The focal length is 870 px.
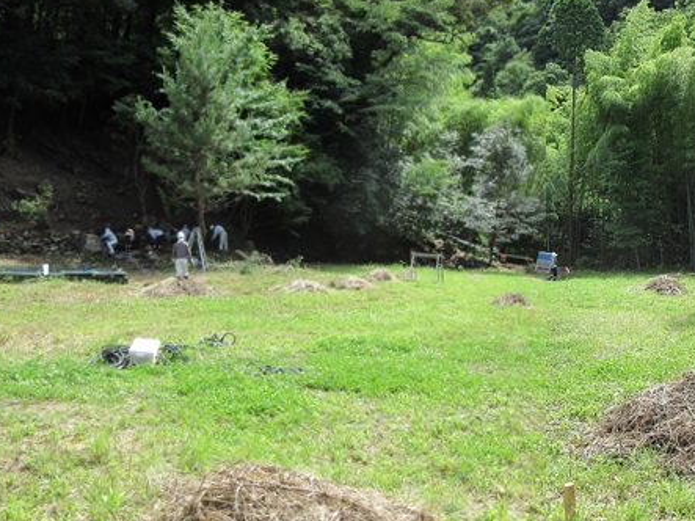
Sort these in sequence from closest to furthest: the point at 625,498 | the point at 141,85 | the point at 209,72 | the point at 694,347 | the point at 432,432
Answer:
the point at 625,498, the point at 432,432, the point at 694,347, the point at 209,72, the point at 141,85

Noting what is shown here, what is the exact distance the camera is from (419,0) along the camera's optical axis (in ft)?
75.7

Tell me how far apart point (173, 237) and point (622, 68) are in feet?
44.2

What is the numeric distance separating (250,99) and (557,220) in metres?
13.1

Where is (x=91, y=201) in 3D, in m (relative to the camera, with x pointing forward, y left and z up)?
(21.47, 6.11, 1.41)

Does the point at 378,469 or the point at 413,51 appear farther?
the point at 413,51

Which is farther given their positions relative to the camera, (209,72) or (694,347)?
(209,72)

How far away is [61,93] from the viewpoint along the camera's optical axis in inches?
810

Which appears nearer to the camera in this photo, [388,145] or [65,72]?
[65,72]

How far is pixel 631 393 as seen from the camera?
7178 millimetres

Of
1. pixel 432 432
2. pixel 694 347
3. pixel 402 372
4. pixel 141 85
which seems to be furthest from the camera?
pixel 141 85

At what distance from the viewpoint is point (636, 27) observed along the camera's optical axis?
24.3 meters

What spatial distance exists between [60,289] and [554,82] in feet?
77.3

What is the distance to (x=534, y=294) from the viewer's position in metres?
16.6

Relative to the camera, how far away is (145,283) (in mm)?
16061

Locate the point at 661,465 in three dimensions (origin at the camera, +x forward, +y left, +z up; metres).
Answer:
(5.29, -1.98, -1.29)

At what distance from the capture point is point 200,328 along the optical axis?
35.2 feet

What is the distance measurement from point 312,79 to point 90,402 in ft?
56.4

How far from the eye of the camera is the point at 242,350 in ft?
29.6

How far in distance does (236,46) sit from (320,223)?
7262 mm

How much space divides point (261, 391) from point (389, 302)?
720 centimetres

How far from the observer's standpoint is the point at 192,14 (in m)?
20.6

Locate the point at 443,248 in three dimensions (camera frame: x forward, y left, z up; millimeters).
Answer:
(26783, -3045, 359)
